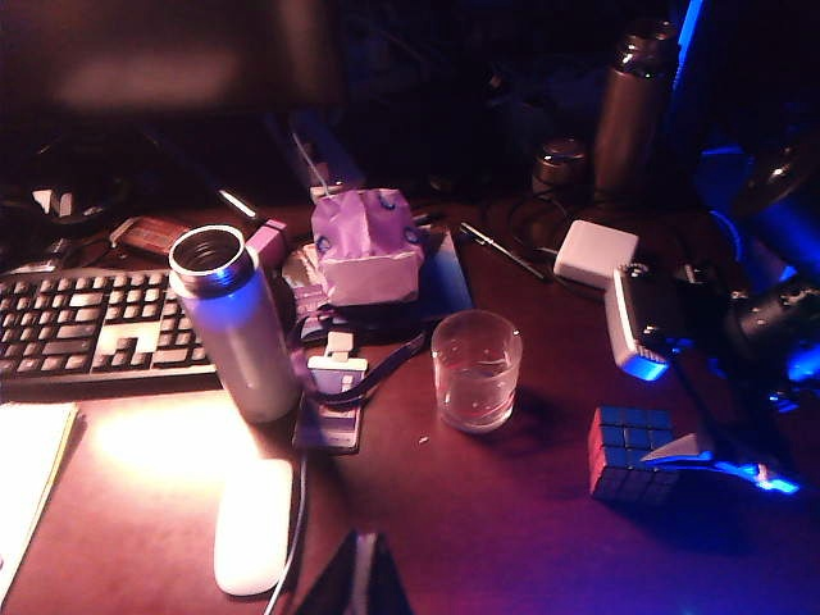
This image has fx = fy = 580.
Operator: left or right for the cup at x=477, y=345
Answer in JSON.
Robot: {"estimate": "right"}
